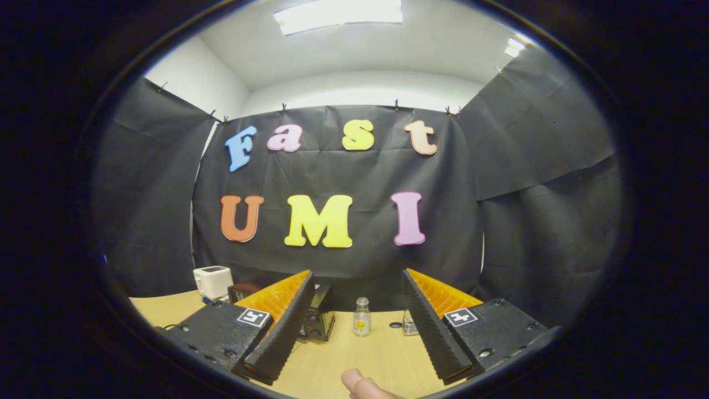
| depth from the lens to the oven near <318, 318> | 41.9 cm. |
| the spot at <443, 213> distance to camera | 90.7 cm. |
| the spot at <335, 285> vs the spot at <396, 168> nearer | The spot at <335, 285>. |
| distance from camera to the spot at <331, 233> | 90.4 cm. |
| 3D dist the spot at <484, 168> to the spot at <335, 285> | 110.6 cm. |
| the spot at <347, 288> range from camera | 82.2 cm. |
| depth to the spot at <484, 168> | 82.0 cm. |
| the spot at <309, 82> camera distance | 175.0 cm. |
